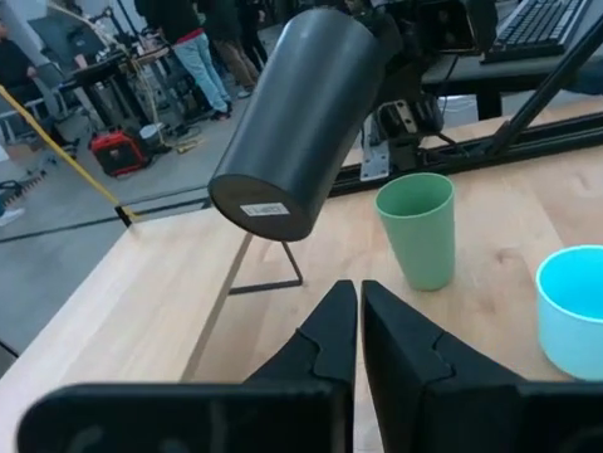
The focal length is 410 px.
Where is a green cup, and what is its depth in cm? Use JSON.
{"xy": [413, 199], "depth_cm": 47.8}
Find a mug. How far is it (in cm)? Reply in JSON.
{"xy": [601, 287], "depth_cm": 35.4}
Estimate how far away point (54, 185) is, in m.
4.37
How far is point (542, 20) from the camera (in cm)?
87.5
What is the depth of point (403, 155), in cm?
69.2
